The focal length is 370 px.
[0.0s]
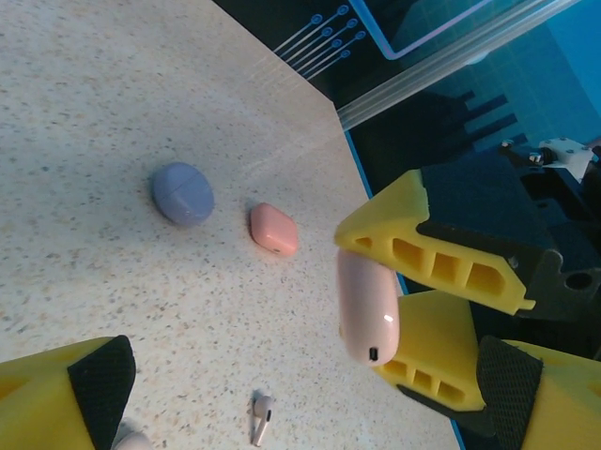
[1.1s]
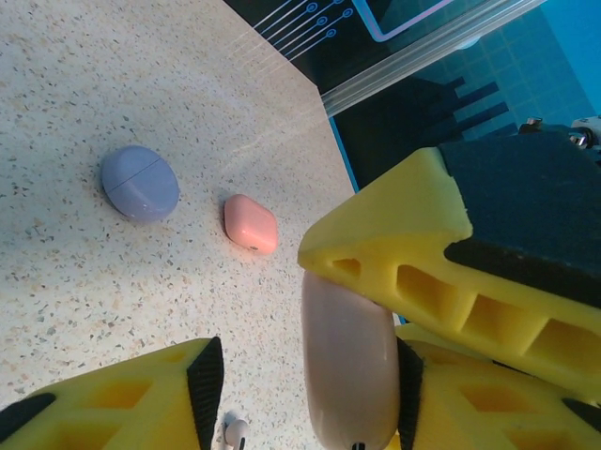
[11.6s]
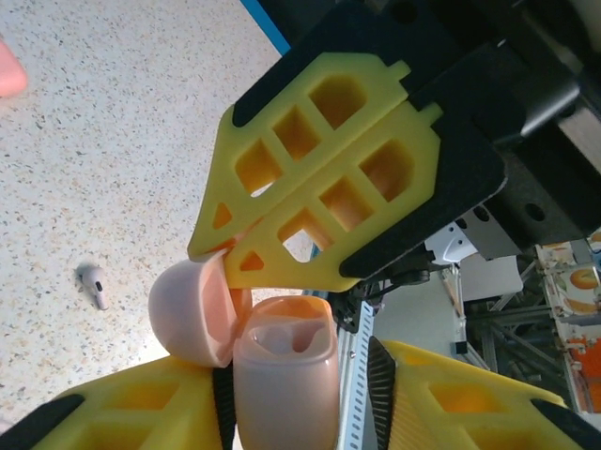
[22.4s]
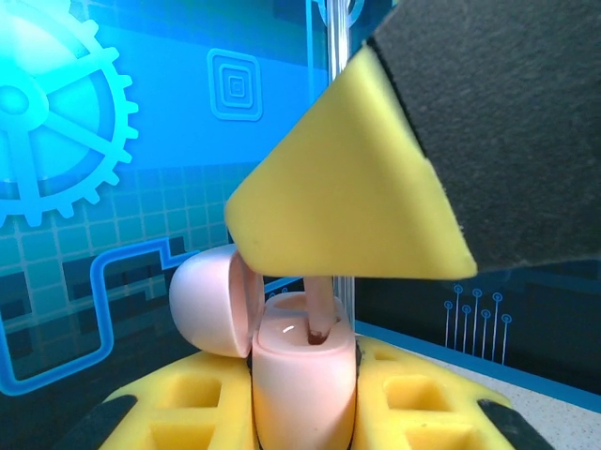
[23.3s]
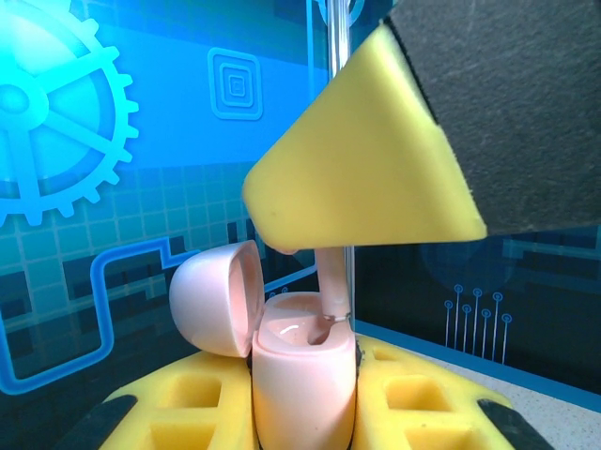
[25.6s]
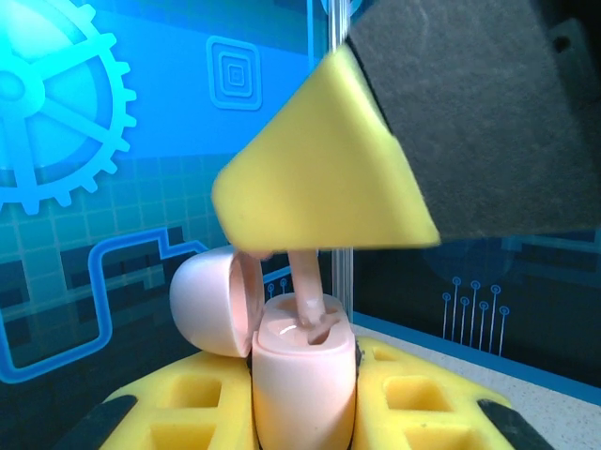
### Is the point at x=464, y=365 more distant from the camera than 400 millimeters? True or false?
True.

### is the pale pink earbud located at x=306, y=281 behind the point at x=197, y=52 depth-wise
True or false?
False.

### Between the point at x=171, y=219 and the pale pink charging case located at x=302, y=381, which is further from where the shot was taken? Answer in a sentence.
The point at x=171, y=219 is more distant.

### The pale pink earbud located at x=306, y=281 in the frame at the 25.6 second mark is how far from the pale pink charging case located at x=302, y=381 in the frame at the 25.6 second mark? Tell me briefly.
Looks like 20 millimeters.

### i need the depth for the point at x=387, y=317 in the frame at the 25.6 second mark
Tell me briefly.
Roughly 871 millimeters.

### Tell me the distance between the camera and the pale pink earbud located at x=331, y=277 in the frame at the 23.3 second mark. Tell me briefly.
Close to 78 millimeters.

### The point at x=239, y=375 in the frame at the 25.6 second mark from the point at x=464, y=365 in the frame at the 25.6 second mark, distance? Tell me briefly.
Looks like 721 millimeters.

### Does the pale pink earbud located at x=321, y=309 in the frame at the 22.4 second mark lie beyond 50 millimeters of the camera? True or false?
True.

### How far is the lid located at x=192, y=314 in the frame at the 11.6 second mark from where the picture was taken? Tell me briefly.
Roughly 67 millimeters.

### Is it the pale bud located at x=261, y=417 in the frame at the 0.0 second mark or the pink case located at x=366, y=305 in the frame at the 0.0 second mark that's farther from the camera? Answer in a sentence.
The pale bud is further.

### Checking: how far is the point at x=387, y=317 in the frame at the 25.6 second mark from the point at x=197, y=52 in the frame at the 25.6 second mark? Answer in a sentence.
I get 685 millimeters.

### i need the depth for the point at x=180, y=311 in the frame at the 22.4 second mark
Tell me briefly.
71 millimeters.

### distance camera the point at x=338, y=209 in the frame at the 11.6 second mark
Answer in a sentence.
It's about 85 millimeters away.

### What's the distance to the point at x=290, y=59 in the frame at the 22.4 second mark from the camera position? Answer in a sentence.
I'd estimate 731 millimeters.

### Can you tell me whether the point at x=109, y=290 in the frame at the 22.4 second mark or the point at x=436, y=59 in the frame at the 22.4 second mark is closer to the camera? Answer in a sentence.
That would be the point at x=436, y=59 in the frame at the 22.4 second mark.

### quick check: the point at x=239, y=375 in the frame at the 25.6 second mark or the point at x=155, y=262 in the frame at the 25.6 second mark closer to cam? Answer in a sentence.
The point at x=239, y=375 in the frame at the 25.6 second mark is the nearer one.

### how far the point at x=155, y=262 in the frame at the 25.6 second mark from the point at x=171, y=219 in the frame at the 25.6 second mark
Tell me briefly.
71 millimeters

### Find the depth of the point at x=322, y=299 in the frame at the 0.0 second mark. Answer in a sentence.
The point at x=322, y=299 in the frame at the 0.0 second mark sits about 413 millimeters away.

